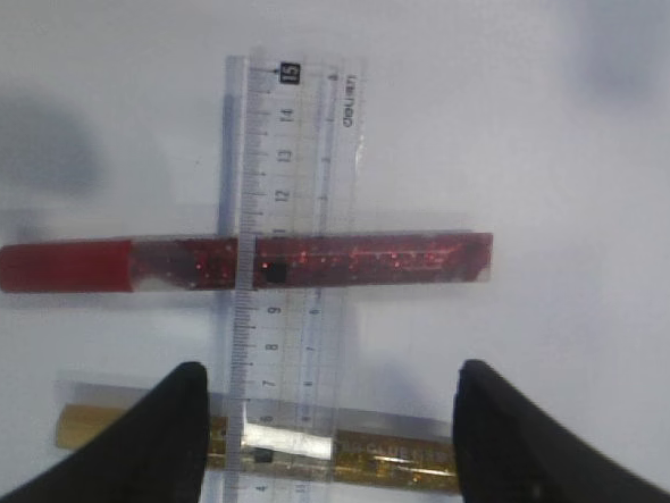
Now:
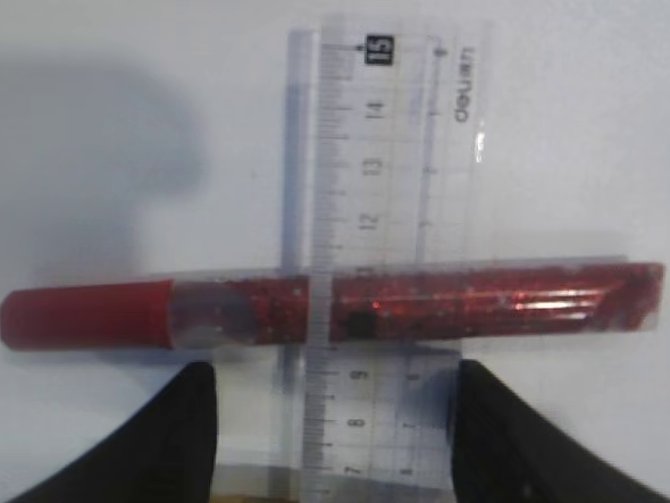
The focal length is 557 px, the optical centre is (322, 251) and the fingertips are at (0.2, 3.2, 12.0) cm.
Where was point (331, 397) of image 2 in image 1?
[253, 327]
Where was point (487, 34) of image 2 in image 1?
[364, 66]
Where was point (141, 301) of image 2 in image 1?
[108, 253]
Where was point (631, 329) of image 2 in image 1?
[471, 280]
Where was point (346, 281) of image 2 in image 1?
[266, 240]
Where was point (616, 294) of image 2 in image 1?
[457, 254]
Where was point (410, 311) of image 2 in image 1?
[312, 263]
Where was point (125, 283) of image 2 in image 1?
[94, 241]
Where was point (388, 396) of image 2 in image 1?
[296, 327]
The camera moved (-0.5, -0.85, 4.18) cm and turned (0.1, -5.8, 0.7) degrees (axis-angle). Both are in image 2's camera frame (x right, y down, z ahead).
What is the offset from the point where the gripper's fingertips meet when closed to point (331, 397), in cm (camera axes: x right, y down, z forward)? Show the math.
Same point in image 1: (253, 327)
Lens distortion: small
Without the rotation = (253, 327) rotated by (-0.1, 5.8, -0.7) degrees = (311, 328)
Parallax in y = 328 − 397 = -69 px
Pixels from centre = 328 − 251 = 77 px
Depth = (focal length × move down − pixels from centre × move ahead) ÷ parallax = (557 × (-0.85) − 77 × 4.18) ÷ (-69) = (-473.45 − 321.86) ÷ (-69) = -795.31 ÷ (-69) = 11.5 cm
Right of the camera = (x − centre x) × depth ÷ focal length = (331 − 322) × 11.5 ÷ 557 = 0.2 cm
Down from the camera = (y − centre y) × depth ÷ focal length = (397 − 251) × 11.5 ÷ 557 = 3.0 cm
Offset = (right, down, depth) − fingertips = (0.2, 3.0, 11.5) − (0.2, 3.2, 12.0) = (0.0, -0.2, -0.5) cm
Between the fingers? yes
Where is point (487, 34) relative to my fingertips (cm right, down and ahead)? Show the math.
Same point in image 1: (364, 66)
Lens distortion: small
Without the rotation = (364, 66) rotated by (-0.1, 5.8, -0.7) degrees = (419, 64)
Parallax in x = 419 − 487 = -68 px
Pixels from centre = 419 − 322 = 97 px
Depth = (focal length × move right − pixels from centre × move ahead) ÷ parallax = (557 × (-0.5) − 97 × 4.18) ÷ (-68) = (-278.5 − 405.46) ÷ (-68) = -683.96 ÷ (-68) = 10.1 cm
Right of the camera = (x − centre x) × depth ÷ focal length = (487 − 322) × 10.1 ÷ 557 = 3.0 cm
Down from the camera = (y − centre y) × depth ÷ focal length = (34 − 251) × 10.1 ÷ 557 = -3.9 cm
Offset = (right, down, depth) − fingertips = (3.0, -3.9, 10.1) − (0.2, 3.2, 12.0) = (2.8, -7.1, -1.9) cm
Between the fingers? no
